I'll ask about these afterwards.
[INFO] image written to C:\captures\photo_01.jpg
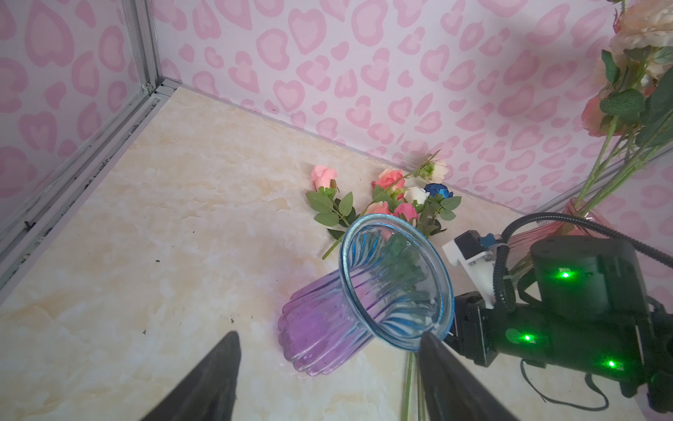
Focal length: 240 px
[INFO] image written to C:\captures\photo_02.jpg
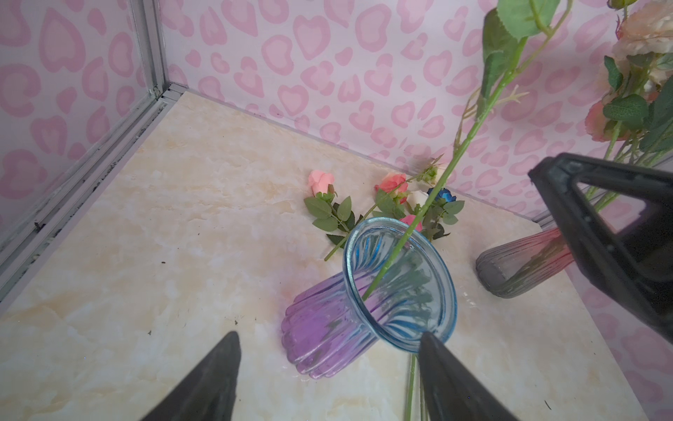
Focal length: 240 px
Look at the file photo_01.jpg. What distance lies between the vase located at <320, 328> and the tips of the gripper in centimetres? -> Around 15.7 cm
